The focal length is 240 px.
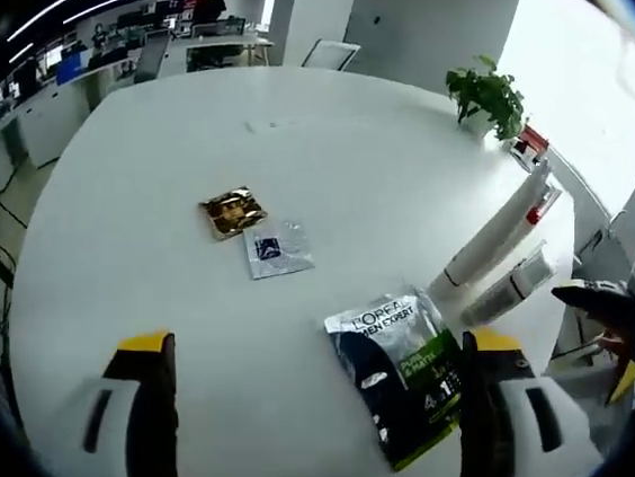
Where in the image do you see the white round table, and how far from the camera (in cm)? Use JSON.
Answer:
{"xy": [158, 184], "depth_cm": 26.1}

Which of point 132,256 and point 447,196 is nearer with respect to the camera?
point 132,256

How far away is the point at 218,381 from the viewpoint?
0.148 metres

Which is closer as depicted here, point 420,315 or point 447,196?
point 420,315

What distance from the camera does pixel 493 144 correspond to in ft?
2.498

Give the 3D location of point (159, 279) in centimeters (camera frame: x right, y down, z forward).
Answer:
(-15.1, 4.0, 18.7)

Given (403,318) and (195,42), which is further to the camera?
(195,42)

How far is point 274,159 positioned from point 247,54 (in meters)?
3.168

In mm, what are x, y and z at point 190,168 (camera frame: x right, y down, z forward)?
(-180, -97, 291)

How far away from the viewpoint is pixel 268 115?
1.425ft

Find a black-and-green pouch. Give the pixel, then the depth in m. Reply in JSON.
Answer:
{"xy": [401, 371], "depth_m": 0.173}

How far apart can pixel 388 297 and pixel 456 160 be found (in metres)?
0.454

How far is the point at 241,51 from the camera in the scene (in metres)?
2.250

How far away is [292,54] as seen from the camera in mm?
2037

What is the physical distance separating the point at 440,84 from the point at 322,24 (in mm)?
1484

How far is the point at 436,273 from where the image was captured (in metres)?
0.254

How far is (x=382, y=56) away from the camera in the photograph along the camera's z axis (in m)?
2.337

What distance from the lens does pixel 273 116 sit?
43.4cm

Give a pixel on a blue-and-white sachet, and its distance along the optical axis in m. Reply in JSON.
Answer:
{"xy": [278, 248], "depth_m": 0.238}

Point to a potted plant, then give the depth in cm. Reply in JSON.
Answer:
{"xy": [486, 94], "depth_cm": 57.3}

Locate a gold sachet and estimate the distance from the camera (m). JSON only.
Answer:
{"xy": [231, 212], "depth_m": 0.254}

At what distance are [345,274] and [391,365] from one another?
0.100 m
